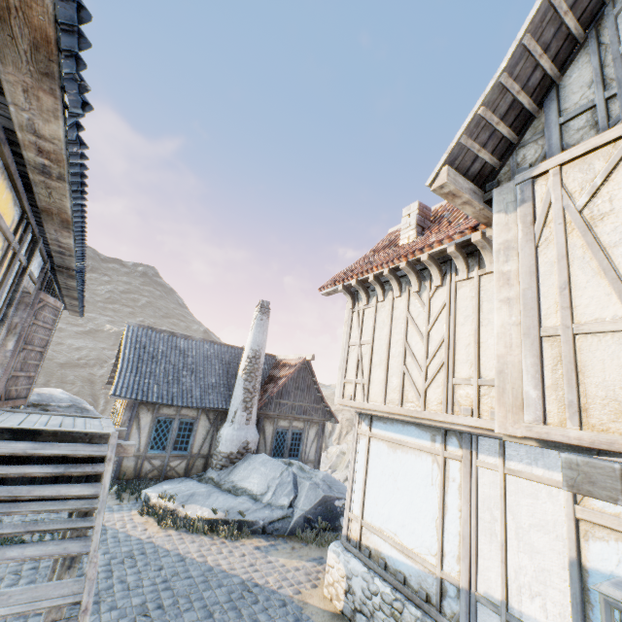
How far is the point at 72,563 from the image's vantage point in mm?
4535

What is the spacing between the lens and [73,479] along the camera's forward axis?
464 cm

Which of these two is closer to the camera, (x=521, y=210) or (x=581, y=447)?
(x=581, y=447)

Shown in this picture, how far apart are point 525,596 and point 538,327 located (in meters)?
3.74

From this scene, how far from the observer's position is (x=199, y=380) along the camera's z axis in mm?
13844

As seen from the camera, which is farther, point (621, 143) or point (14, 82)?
point (621, 143)

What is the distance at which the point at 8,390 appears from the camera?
569cm

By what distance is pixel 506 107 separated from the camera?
389 cm

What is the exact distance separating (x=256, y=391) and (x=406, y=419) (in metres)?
8.95

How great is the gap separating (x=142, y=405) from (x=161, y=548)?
570 centimetres

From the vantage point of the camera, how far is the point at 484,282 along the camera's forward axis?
16.7 ft

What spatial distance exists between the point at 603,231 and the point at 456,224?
12.1 feet

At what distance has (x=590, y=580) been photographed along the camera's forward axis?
8.35ft

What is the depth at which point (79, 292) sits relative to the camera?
26.2 feet

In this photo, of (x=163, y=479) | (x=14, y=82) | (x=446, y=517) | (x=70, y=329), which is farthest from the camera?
(x=70, y=329)

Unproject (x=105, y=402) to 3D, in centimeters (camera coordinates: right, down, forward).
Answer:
(-2584, 1154, 3909)

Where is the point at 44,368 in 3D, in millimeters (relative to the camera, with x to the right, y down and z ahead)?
(-33830, 7333, 39438)

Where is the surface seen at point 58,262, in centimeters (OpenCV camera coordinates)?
(-488, -93, 601)

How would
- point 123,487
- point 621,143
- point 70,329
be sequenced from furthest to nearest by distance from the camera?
point 70,329 > point 123,487 > point 621,143

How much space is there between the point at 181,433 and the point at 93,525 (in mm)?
9630

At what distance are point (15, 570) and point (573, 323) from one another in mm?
10124

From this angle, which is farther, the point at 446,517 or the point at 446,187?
the point at 446,517

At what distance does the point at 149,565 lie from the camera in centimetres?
690
